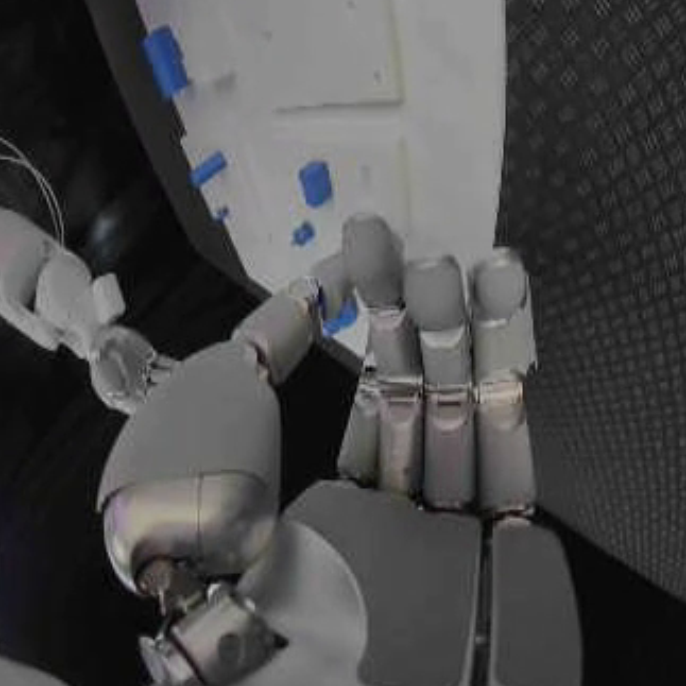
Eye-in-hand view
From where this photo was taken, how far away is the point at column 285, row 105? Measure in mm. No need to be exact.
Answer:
About 166mm.
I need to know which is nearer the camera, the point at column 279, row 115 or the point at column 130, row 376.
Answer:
The point at column 279, row 115.
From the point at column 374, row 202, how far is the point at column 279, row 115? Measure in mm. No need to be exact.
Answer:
About 94mm.
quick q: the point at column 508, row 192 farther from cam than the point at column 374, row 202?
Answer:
No.
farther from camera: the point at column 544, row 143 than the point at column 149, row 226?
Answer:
No.
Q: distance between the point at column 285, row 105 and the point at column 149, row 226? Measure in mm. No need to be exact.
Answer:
About 1246mm.
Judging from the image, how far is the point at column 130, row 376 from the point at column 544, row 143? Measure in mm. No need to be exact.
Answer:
About 439mm.
